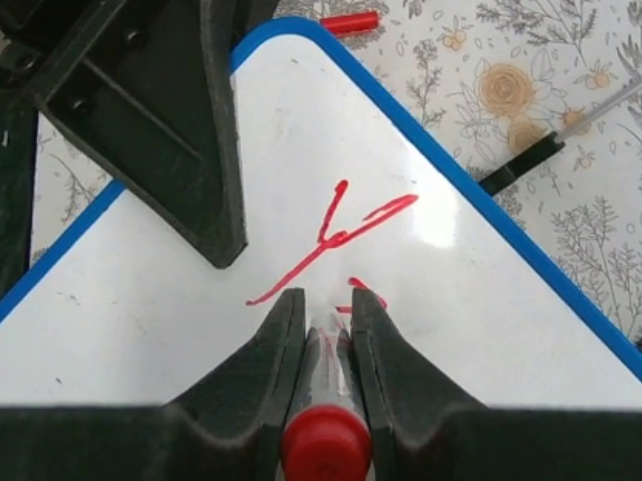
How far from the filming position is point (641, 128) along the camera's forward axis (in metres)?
0.424

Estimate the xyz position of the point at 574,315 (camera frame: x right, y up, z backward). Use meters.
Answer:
(0.074, -0.022, -0.175)

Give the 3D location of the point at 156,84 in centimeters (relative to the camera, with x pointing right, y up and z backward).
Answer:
(-5.4, 5.2, -20.0)

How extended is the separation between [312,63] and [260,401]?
0.138 metres

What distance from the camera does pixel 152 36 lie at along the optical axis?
0.199 metres

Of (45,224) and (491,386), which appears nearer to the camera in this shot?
(491,386)

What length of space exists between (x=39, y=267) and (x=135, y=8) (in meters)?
0.101

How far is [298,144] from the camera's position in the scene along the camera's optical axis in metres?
0.198

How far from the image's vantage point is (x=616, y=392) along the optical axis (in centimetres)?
17.9

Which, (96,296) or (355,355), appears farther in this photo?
(96,296)

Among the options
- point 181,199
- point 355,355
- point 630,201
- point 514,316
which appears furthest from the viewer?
point 630,201

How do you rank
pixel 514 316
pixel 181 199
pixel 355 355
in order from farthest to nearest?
pixel 181 199
pixel 514 316
pixel 355 355

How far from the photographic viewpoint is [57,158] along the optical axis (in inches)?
16.90

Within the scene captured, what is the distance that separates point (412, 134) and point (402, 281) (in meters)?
0.046

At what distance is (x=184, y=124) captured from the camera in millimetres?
200

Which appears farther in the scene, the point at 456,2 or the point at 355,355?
the point at 456,2

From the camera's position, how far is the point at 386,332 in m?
0.117

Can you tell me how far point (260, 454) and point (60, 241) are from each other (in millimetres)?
184

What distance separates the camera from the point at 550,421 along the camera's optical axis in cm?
3.4

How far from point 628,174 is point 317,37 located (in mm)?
313

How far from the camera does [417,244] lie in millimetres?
188

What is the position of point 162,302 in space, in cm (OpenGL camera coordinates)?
(-5.5, -2.2, -21.3)

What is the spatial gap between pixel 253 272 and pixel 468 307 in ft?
0.231
